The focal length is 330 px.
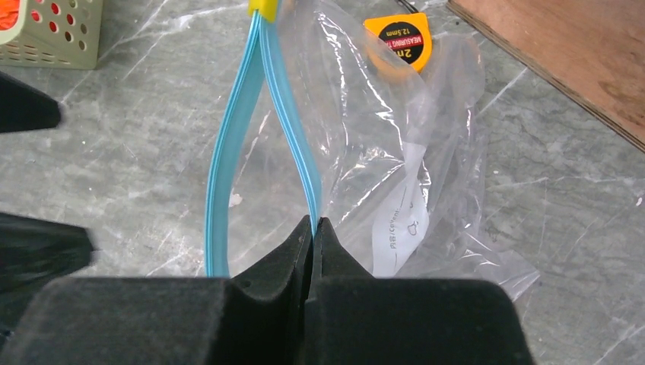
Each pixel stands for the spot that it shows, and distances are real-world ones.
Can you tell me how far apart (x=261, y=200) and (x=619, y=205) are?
12.69 inches

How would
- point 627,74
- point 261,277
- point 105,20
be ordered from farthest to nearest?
point 105,20, point 627,74, point 261,277

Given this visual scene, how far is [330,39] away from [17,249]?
0.918ft

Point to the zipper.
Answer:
(219, 190)

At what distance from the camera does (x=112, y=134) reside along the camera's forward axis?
30.9 cm

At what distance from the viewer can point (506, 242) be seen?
0.293m

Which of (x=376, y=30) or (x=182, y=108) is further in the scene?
(x=182, y=108)

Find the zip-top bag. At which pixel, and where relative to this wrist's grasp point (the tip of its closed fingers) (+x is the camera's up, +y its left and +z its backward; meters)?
(380, 137), offset (0.058, -0.053, -0.150)

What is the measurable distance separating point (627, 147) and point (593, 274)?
0.387 feet

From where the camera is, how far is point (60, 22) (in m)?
0.263

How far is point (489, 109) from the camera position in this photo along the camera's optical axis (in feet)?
0.984

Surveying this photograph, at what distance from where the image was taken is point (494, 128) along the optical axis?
11.77 inches

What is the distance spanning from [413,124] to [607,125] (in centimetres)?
17.6

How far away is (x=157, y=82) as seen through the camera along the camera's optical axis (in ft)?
1.017

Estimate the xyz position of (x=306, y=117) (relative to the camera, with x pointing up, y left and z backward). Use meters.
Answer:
(0.058, 0.020, -0.303)

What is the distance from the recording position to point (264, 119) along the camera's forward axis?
30.5 centimetres

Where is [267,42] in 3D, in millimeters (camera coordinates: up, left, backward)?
(56, 25, -132)

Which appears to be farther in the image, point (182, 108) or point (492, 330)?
point (182, 108)

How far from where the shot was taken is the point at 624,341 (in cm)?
28.6
